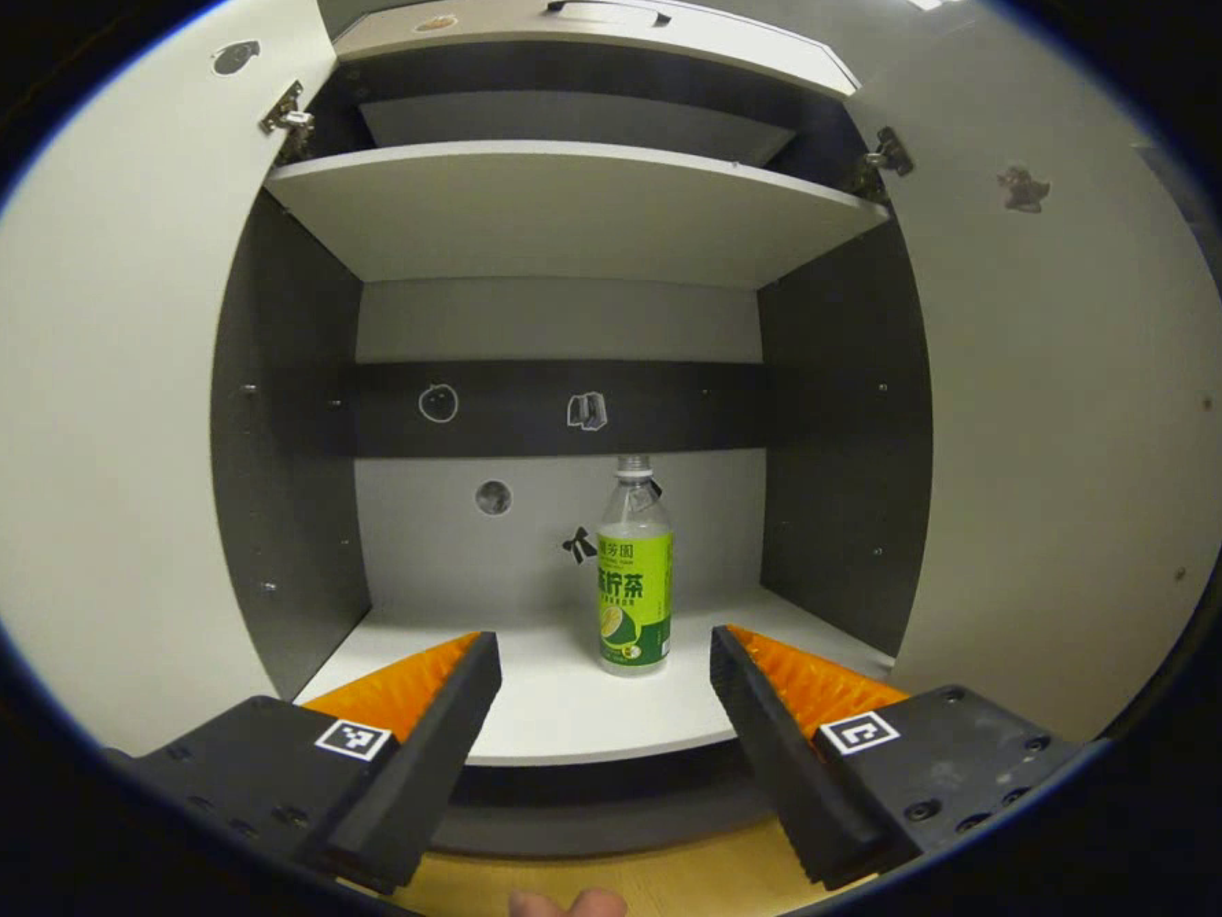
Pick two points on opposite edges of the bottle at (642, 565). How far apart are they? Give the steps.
Physical size: about 5.8 cm
Edge pixels: (597, 565), (672, 565)
Size in pixels = 672 - 597 = 75 px
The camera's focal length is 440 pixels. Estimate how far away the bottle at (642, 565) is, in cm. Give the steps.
Depth = focal length * physical size / size in pixels = 440 * 5.8 / 75 = 34.0 cm
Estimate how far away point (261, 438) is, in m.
0.25
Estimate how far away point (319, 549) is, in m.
0.33
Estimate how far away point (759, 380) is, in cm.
52.2
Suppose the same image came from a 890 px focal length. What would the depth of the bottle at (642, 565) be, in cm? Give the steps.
Depth = focal length * physical size / size in pixels = 890 * 5.8 / 75 = 68.8 cm
